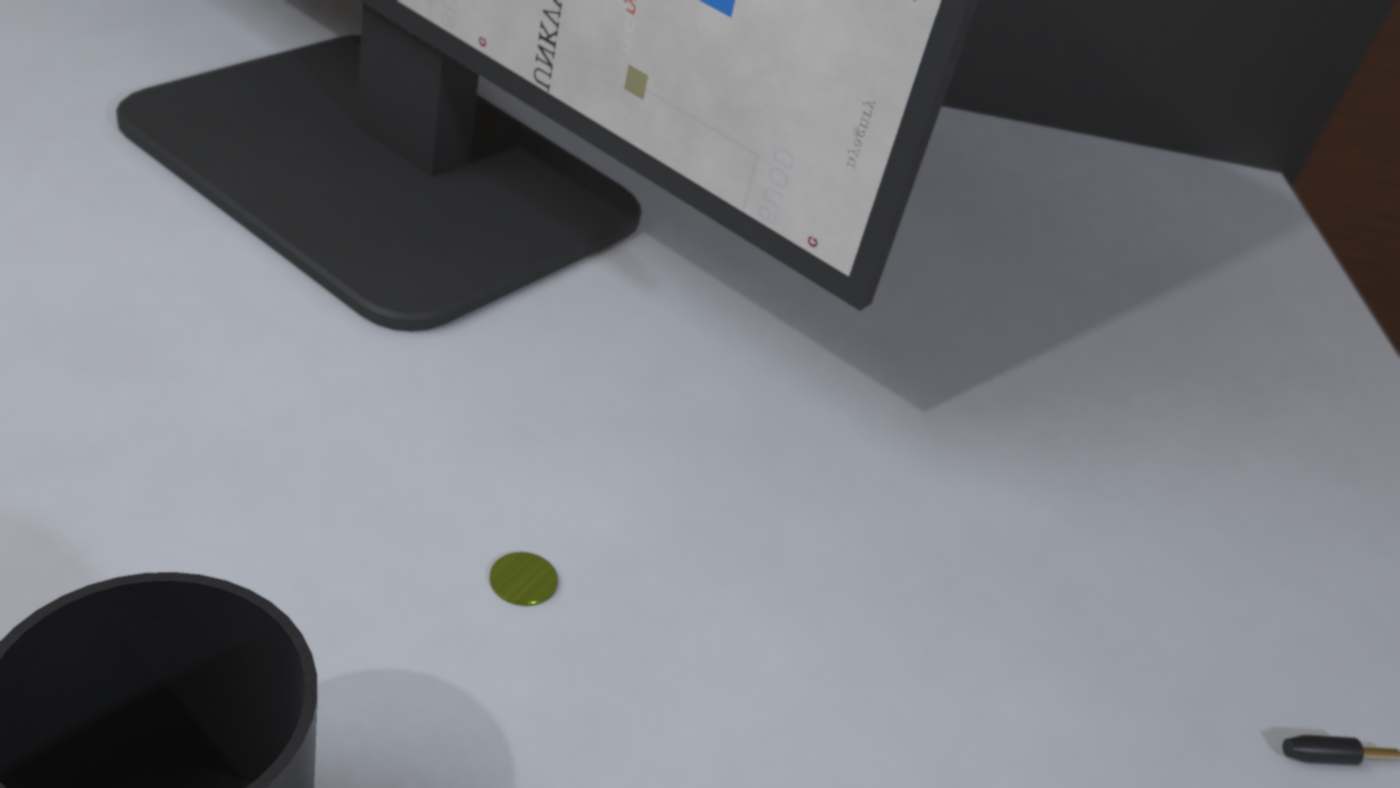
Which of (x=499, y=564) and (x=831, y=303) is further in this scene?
(x=831, y=303)

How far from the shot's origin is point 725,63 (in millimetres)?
495

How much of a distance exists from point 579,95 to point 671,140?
0.163ft

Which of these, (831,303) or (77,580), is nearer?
(77,580)

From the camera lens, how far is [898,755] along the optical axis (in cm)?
45.3

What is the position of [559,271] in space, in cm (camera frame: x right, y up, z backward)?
(-6.6, 5.8, -62.7)

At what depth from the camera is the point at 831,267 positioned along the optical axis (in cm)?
50.3

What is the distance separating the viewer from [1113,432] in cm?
62.0

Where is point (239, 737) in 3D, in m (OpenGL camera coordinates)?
(-0.131, -0.098, -0.379)

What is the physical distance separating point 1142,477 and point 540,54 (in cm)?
32.2

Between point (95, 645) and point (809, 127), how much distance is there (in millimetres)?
289

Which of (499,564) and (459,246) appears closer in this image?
(499,564)

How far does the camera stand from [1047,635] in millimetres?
510

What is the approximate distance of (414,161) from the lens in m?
0.65

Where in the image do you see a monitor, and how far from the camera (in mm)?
(518,207), 644 mm

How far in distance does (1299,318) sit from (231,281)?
0.56m

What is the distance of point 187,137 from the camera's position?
63.1 centimetres

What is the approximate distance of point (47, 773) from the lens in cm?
35.6
